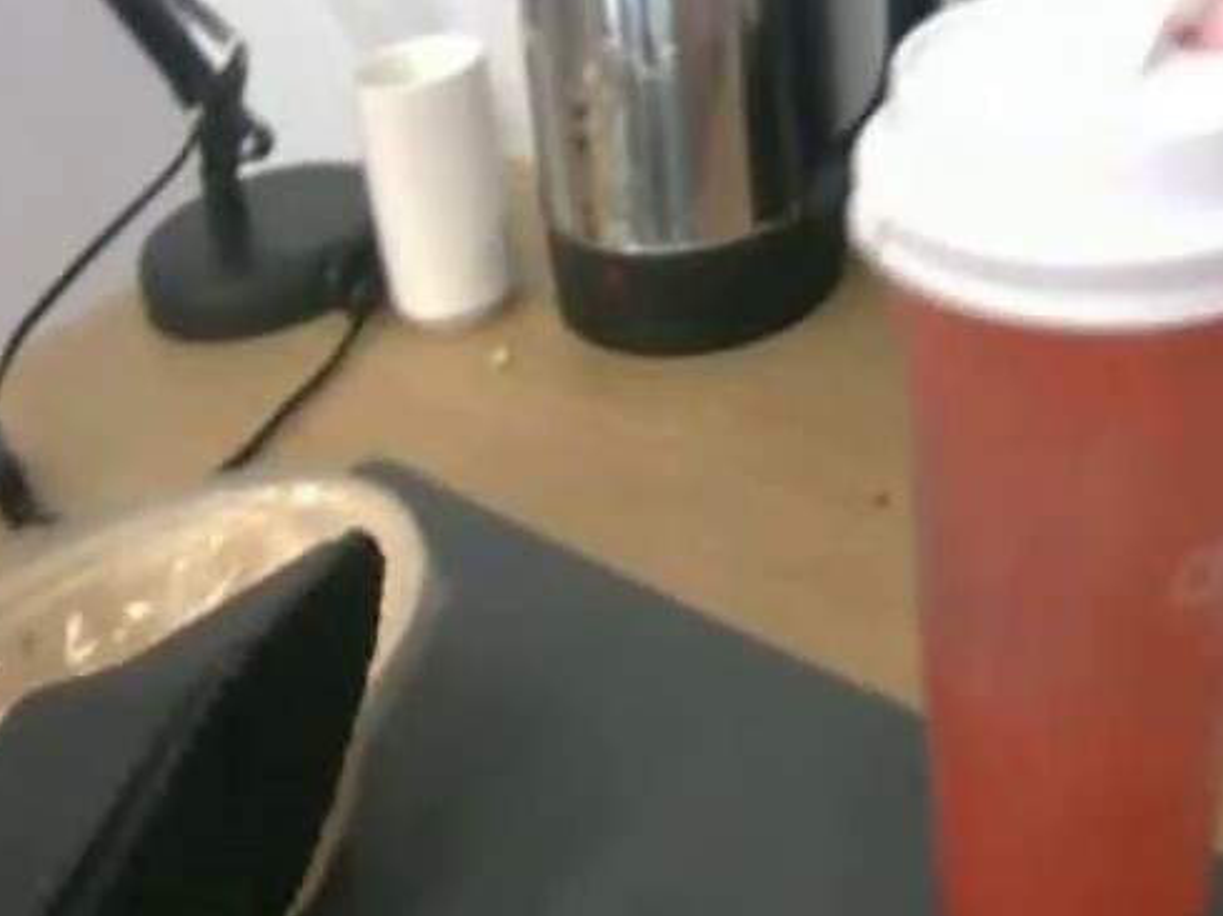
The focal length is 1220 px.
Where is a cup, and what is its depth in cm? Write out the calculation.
Pixel: (436, 171)
Opposite edges: (371, 193), (507, 169)
Span in pixels = √((507 - 371)² + (193 - 169)²) = 138 px
Real span ≈ 6.7 cm
Depth = focal length × real span / span in pixels = 1220 × 6.7 / 138 = 59.2 cm
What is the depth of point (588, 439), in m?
0.55
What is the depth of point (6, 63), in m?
0.94
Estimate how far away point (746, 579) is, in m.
0.47
